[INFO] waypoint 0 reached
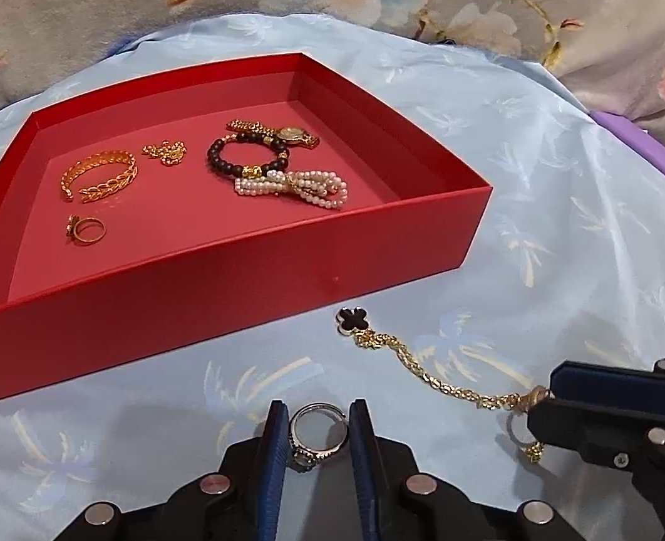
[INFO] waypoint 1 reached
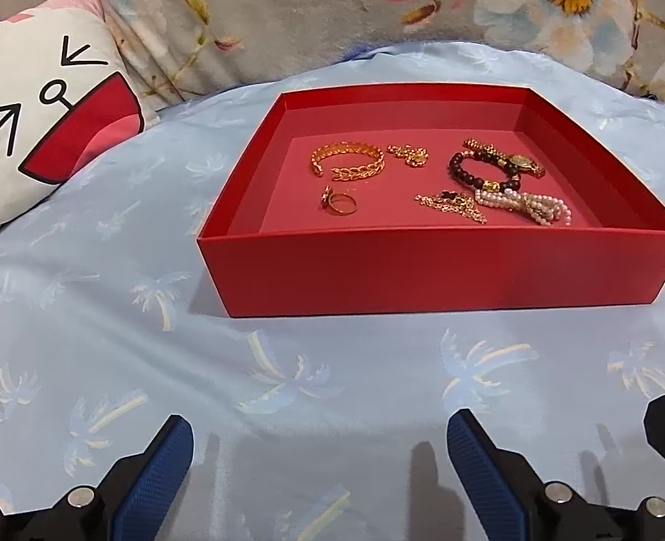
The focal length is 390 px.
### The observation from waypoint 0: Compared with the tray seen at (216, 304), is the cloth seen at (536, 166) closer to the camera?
no

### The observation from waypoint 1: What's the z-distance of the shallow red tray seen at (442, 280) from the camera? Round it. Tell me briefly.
Its depth is about 7 in.

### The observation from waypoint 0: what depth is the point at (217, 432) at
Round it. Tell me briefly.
5 in.

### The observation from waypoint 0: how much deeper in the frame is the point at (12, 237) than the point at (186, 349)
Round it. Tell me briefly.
The point at (12, 237) sits 1 in further back.

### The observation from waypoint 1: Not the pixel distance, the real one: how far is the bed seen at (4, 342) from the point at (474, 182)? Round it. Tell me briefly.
Best guess: 14 in.

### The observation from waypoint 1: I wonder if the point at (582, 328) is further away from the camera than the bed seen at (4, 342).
no

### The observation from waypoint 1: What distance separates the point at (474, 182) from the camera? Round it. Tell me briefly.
10 in or so.

